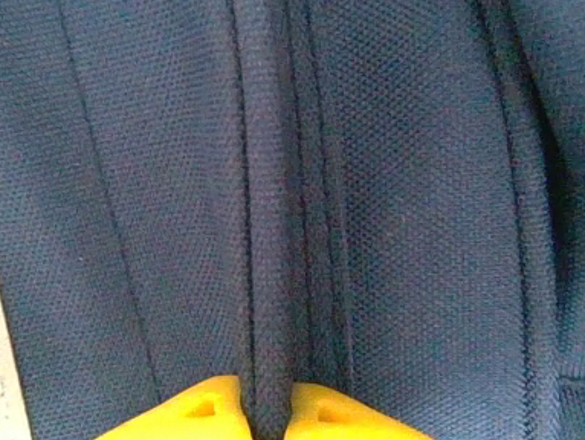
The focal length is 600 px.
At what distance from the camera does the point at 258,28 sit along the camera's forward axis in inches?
3.23

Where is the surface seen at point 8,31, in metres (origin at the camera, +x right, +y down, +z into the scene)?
(-0.047, -0.031, 0.096)

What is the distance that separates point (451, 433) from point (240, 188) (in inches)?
2.26

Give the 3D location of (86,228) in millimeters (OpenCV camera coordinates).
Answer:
(-35, 1, 101)

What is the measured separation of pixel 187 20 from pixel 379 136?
1.41 inches

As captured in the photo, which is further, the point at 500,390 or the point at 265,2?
the point at 500,390

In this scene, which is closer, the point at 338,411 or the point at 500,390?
the point at 338,411

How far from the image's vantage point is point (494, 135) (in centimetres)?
10.2

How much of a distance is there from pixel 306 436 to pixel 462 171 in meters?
0.051

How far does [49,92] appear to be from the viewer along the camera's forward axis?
3.82 inches

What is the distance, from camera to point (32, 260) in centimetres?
10.1

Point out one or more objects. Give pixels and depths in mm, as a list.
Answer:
- backpack (397,130): 99 mm

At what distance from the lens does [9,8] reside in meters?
0.095

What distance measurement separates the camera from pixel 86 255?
101 mm

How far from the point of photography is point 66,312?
0.102 m

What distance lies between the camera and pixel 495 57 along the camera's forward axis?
0.101 meters
